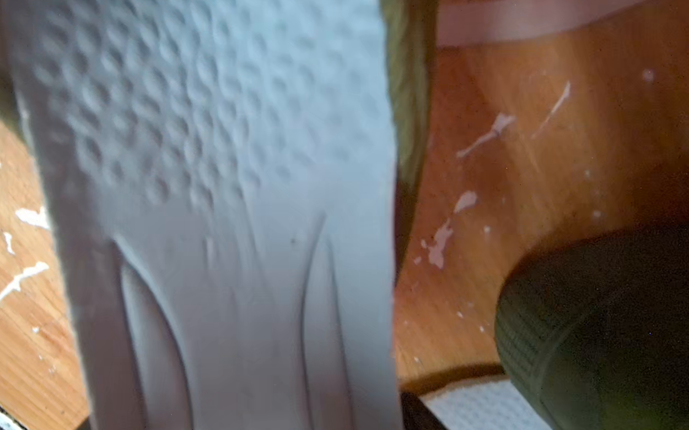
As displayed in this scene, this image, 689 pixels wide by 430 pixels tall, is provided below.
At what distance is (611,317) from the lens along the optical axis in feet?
0.448

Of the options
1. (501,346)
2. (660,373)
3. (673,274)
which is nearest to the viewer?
(660,373)

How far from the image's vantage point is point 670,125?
158 millimetres

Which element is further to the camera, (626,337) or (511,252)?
(511,252)

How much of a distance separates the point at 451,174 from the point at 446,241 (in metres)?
0.027

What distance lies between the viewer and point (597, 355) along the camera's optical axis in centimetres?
13.4

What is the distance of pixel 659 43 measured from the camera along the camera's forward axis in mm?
146

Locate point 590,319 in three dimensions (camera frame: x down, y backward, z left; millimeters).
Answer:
(31, -140, -75)

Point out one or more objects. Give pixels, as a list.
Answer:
- pale grey-blue foam insole (216, 156)

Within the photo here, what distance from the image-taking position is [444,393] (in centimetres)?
18.7

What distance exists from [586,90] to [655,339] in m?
0.076

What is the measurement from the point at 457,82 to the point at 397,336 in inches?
4.10

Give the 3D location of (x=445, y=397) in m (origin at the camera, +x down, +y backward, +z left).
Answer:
(0.078, -0.188, -0.043)

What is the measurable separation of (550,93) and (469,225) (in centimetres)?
5.1

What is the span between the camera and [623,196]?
0.166 metres

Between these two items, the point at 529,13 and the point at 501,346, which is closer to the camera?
the point at 529,13

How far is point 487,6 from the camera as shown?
13.2cm

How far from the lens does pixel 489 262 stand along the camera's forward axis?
0.171 m
